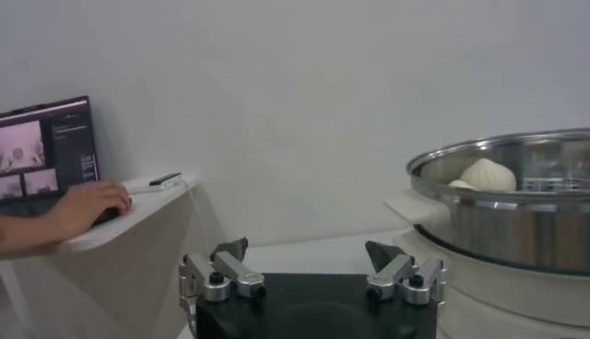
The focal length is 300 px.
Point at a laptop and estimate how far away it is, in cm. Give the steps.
Pixel: (47, 146)
Opposite edges: (37, 105), (51, 201)
Size in the image = √((51 - 37)² + (201 - 105)²) = 97 px
True size ≈ 24.1 cm
Distance = focal length × true size / size in the image = 300 × 24.1 / 97 = 74.5 cm
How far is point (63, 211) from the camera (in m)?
0.452
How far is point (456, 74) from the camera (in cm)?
64.0
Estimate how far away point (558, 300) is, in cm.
28.4
